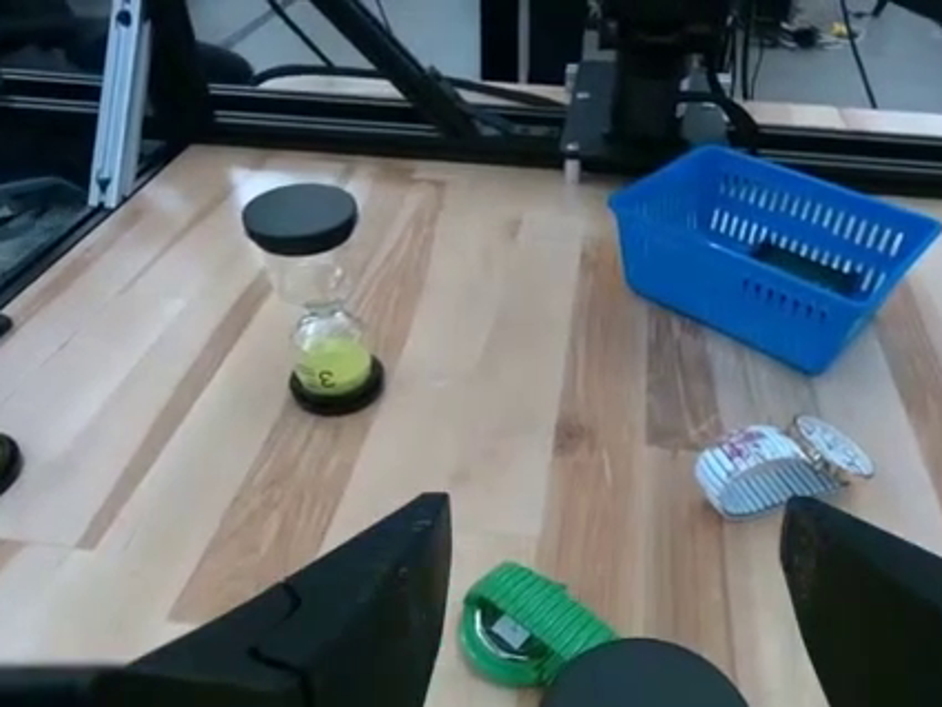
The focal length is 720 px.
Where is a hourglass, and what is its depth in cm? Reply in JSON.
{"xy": [300, 218], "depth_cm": 29.5}
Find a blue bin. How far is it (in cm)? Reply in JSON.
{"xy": [719, 207], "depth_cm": 46.5}
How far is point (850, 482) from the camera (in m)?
0.315
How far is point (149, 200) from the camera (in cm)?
50.3
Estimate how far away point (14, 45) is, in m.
0.652
